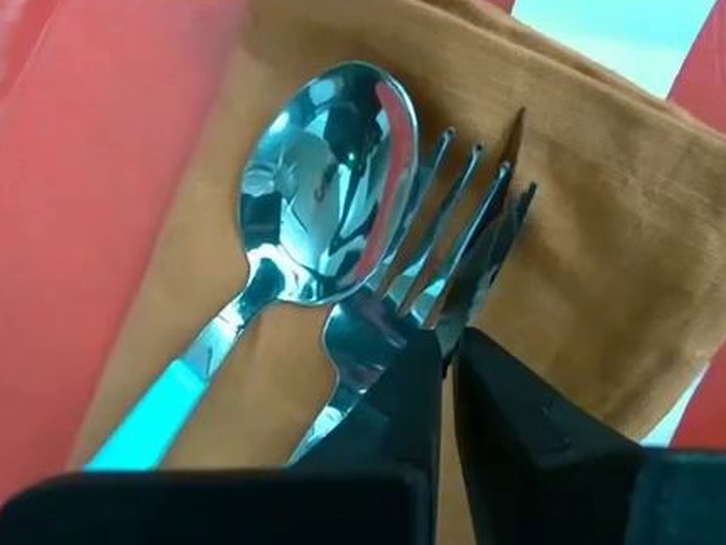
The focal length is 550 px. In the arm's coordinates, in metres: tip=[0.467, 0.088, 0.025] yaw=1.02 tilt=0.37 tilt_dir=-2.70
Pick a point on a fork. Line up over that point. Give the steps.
Fork: at (363, 333)
Spot straight below the gripper: (461, 321)
Offset right in the image ≈ -0.020 m
Offset up in the image ≈ -0.002 m
Image right, in the arm's axes = (cos(yaw), sin(yaw)) = (cos(1.02), sin(1.02)) = (0.523, 0.852)
Image up, in the arm's axes = (-sin(yaw), cos(yaw)) = (-0.852, 0.523)
Move = offset right × image right + offset up × image up = -0.020 × (0.523, 0.852) + (-0.002) × (-0.852, 0.523) = (-0.009, -0.018) m
New position = tip + move = (0.467, 0.088) + (-0.009, -0.018) = (0.458, 0.070) m
Length of the move = √((-0.009)² + (-0.018)²) = 0.02012 m
Lined up before the move (within 0.02 m)? 0.02012 ≥ 0.02, so no
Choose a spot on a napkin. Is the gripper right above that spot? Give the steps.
Napkin: at (650, 205)
Spot straight below the gripper: (461, 321)
Offset right in the image ≈ 0.037 m
Offset up in the image ≈ 0.030 m
Image right, in the arm's axes = (cos(yaw), sin(yaw)) = (cos(1.02), sin(1.02)) = (0.523, 0.852)
Image up, in the arm's axes = (-sin(yaw), cos(yaw)) = (-0.852, 0.523)
Move = offset right × image right + offset up × image up = 0.037 × (0.523, 0.852) + 0.030 × (-0.852, 0.523) = (-0.006, 0.047) m
New position = tip + move = (0.467, 0.088) + (-0.006, 0.047) = (0.461, 0.135) m
Length of the move = √((-0.006)² + 0.047²) = 0.047 m
Lined up (within 0.02 m)? 0.047 ≥ 0.02, so no
